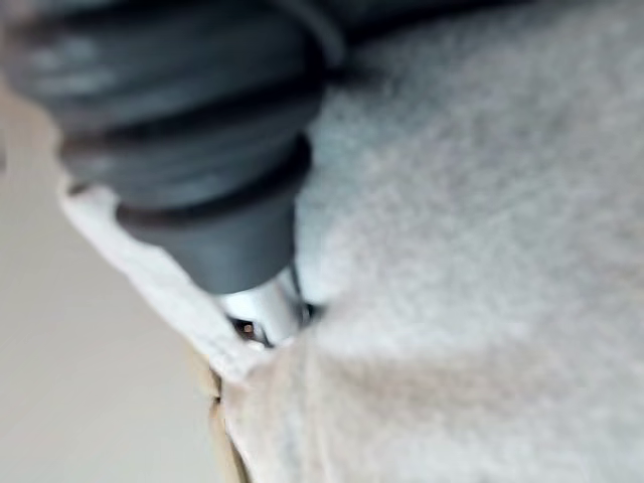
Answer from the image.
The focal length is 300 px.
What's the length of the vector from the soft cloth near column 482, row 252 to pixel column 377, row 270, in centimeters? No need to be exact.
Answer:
~2 cm
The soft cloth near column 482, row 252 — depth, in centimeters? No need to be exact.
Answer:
~6 cm
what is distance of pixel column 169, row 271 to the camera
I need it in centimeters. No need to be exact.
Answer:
~10 cm
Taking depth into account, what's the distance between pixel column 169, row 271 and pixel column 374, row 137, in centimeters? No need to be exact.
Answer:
~7 cm
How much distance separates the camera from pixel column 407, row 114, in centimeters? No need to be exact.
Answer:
~7 cm
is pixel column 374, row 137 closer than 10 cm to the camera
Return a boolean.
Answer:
true
